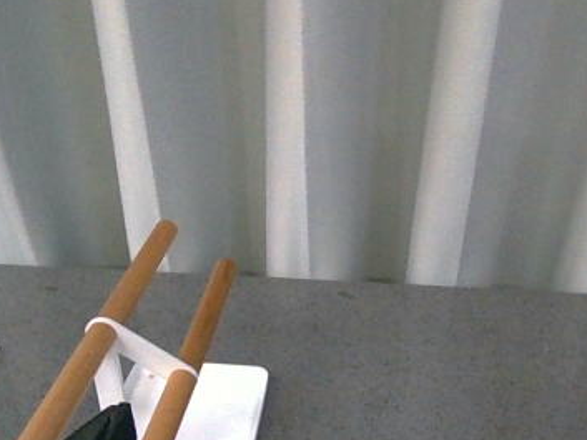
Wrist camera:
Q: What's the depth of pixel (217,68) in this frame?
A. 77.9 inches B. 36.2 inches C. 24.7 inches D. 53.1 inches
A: C. 24.7 inches
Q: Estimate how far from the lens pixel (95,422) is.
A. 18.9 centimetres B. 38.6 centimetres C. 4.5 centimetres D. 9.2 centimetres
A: D. 9.2 centimetres
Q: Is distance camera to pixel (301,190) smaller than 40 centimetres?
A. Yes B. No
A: B. No
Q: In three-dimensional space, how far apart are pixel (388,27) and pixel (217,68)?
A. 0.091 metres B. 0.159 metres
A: B. 0.159 metres
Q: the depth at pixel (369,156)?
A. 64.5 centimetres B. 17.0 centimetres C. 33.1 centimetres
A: A. 64.5 centimetres
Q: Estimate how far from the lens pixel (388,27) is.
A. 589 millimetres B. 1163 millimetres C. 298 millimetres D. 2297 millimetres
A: A. 589 millimetres
